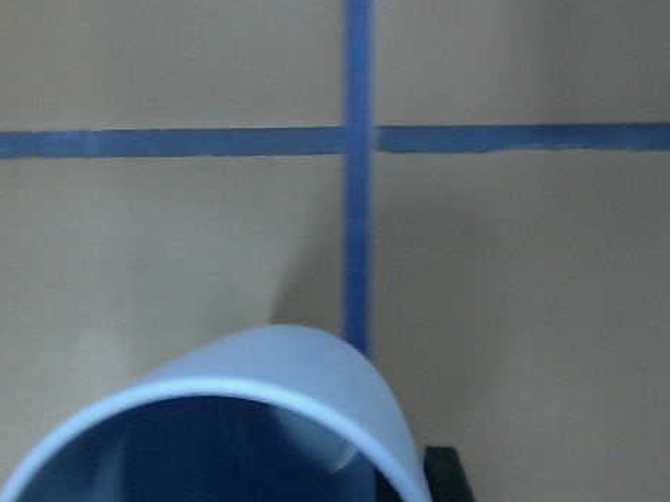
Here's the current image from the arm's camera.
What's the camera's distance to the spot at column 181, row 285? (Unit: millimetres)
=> Estimated at 255 millimetres.
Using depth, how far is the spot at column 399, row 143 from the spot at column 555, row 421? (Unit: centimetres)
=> It comes to 11.9 centimetres.
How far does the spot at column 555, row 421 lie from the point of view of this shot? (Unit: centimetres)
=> Approximately 24.9 centimetres.
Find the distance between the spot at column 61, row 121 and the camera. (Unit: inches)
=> Looks like 10.0 inches.
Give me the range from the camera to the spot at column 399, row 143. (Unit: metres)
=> Around 0.246 metres.
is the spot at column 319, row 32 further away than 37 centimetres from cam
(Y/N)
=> N
